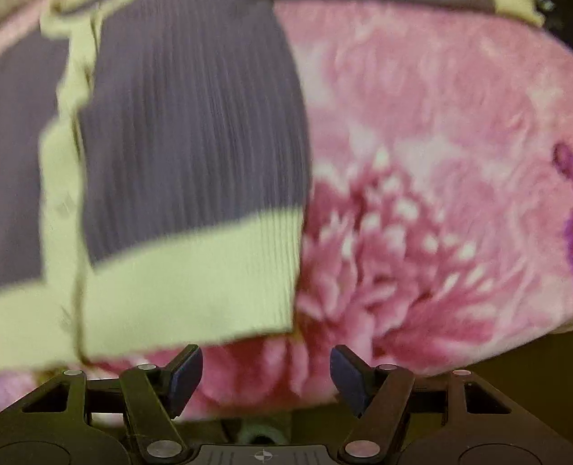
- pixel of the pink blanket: (445, 184)
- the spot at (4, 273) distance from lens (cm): 22.1
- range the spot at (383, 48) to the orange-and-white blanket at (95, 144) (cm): not in frame
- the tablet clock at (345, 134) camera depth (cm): not in view
